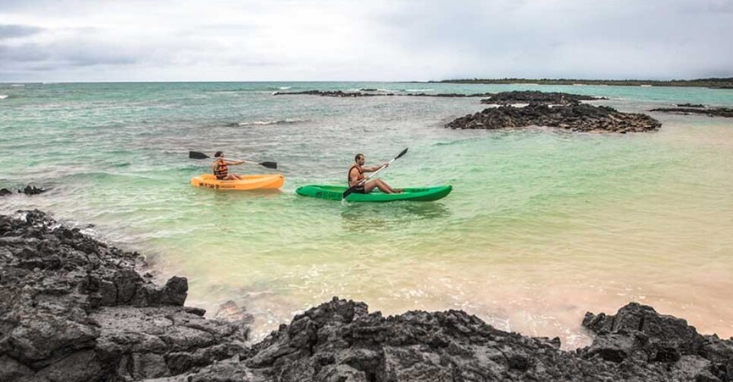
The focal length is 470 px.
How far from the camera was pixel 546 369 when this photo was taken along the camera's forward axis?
4116mm

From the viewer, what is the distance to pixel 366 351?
4.01 m

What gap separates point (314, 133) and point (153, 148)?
1131 centimetres

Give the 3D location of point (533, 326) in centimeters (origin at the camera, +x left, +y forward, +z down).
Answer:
(-235, 644, 191)

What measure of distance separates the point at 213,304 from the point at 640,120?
3344cm

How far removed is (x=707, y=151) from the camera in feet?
71.9

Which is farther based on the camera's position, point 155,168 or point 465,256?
point 155,168

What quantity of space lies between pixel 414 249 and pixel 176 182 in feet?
33.5

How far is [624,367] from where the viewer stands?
4.33 m

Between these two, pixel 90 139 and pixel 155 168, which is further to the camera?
pixel 90 139

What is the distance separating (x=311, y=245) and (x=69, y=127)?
3016 cm

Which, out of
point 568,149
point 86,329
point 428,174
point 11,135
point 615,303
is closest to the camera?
point 86,329

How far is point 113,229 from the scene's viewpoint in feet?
36.1

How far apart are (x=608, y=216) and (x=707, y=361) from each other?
776cm

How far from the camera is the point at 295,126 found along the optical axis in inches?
1431

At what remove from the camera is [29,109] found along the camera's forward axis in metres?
48.7

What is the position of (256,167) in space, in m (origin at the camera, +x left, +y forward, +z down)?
(4.68, 19.99, -1.00)

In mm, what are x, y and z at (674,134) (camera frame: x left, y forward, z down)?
(-19165, 28637, -3525)

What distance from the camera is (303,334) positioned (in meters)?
4.64

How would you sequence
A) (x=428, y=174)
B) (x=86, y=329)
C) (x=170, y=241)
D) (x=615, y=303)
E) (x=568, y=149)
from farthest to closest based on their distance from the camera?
(x=568, y=149), (x=428, y=174), (x=170, y=241), (x=615, y=303), (x=86, y=329)

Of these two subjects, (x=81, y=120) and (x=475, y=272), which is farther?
(x=81, y=120)

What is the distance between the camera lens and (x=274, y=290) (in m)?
7.71

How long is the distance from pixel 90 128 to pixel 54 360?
32.9 meters
